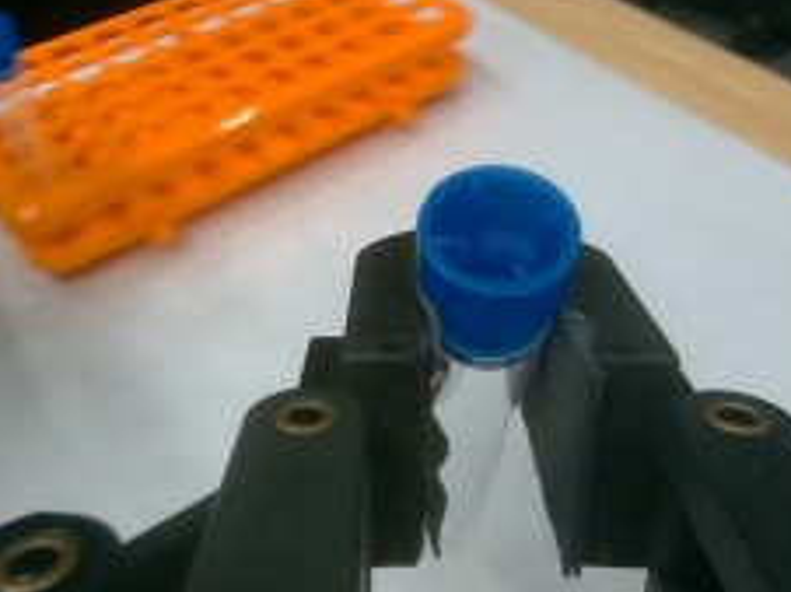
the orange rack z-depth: 349 mm.
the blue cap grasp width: 16 mm.
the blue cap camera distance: 84 mm.
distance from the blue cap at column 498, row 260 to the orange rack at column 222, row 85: 292 mm.
